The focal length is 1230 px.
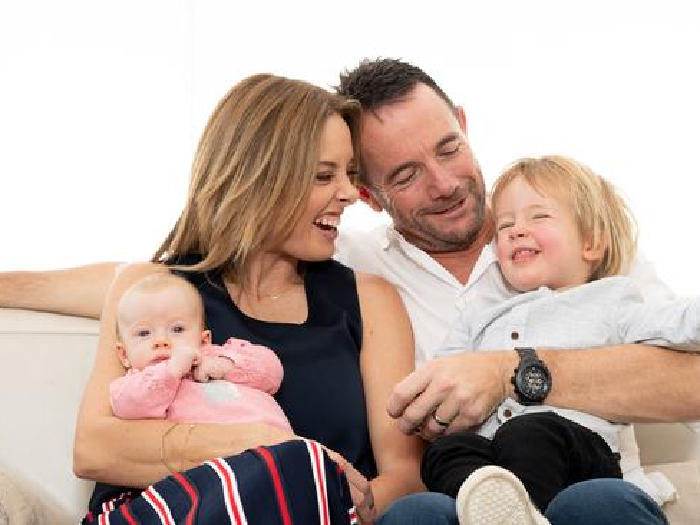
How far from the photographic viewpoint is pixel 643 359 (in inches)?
80.3

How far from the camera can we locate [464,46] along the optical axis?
4462 mm

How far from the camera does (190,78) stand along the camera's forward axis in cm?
447

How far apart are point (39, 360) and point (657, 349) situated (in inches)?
44.4

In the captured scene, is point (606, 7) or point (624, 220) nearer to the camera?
point (624, 220)

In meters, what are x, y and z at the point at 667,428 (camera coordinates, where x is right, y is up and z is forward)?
(0.61, -0.32, 2.36)

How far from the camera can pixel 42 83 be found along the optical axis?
448cm

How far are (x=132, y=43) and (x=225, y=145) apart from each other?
7.95 feet

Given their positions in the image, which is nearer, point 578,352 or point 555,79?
point 578,352

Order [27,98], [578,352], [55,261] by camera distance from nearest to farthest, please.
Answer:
1. [578,352]
2. [55,261]
3. [27,98]

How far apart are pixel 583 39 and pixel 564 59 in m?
0.10

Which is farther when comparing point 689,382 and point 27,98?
point 27,98

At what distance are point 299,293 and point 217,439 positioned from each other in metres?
0.43

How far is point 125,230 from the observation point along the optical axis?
4.33m

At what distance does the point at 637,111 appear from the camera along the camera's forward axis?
4516 millimetres

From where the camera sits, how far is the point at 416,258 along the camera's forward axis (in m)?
2.43

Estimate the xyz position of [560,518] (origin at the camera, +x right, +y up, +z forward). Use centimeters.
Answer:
(29, -35, 169)

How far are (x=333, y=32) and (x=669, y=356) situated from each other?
2670 mm

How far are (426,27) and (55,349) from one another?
251cm

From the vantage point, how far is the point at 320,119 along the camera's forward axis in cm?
218

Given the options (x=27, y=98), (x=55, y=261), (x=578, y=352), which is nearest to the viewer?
(x=578, y=352)

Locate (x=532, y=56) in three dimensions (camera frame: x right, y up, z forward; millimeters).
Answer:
(671, 755, 4495)

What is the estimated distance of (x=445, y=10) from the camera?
4.45 meters
